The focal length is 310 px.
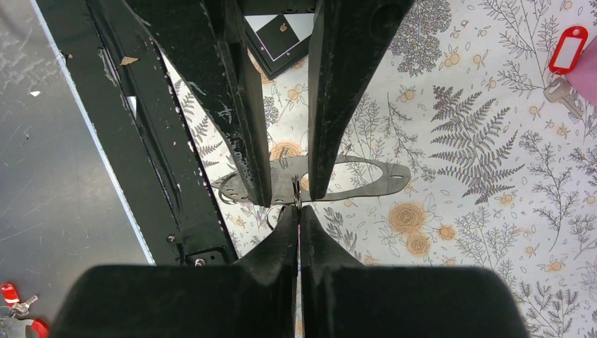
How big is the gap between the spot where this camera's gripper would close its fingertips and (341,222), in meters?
0.261

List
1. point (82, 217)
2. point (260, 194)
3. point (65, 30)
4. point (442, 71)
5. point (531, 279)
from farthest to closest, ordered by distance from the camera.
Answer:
point (82, 217) > point (531, 279) > point (65, 30) > point (442, 71) > point (260, 194)

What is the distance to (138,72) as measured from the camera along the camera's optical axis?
37.3cm

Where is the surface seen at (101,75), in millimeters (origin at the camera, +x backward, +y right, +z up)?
(-375, -249, 120)

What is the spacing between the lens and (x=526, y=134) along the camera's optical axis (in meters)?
0.349

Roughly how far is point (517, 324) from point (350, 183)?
1.175 feet

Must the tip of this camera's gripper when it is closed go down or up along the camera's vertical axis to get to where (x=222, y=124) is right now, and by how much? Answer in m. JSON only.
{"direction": "up", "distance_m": 0.033}

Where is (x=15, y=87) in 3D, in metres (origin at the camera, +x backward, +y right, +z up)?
(-0.392, -0.371, 0.110)

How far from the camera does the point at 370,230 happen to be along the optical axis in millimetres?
400

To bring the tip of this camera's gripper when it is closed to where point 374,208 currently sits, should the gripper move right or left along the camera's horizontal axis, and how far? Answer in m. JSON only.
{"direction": "right", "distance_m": 0.094}

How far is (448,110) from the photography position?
0.350 meters

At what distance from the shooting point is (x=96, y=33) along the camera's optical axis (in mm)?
361

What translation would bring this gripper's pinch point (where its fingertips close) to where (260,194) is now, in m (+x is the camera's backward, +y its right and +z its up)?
(0.027, -0.016, 0.009)

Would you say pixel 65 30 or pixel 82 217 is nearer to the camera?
pixel 65 30

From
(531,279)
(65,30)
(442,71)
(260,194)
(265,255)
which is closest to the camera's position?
(265,255)

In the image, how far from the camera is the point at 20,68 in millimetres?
384

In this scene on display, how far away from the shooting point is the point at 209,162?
0.395 meters

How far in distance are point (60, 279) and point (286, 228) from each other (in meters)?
0.539

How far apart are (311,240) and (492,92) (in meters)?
0.343

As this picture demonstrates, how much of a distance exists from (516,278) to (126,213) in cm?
53.8

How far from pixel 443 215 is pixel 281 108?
24.4cm

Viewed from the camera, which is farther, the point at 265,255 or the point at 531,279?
the point at 531,279

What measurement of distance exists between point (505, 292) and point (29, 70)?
20.78 inches

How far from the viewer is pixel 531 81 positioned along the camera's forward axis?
1.095ft

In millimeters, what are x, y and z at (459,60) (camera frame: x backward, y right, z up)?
(-336, 175, 124)

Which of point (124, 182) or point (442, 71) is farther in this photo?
point (124, 182)

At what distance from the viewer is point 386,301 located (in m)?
0.031
